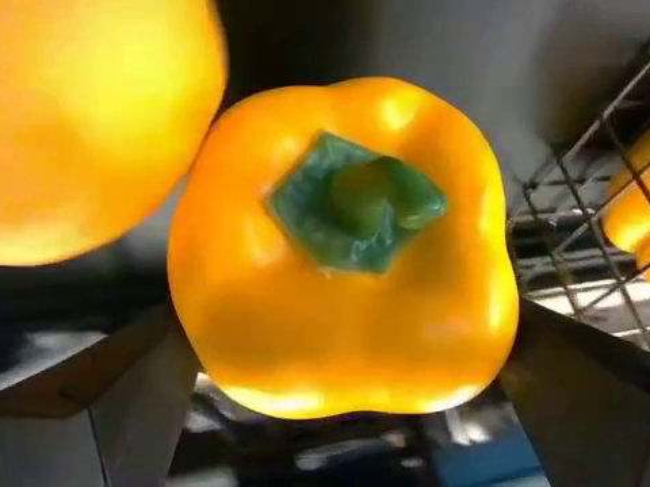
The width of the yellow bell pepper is 7 centimetres.
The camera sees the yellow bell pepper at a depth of 8 centimetres.
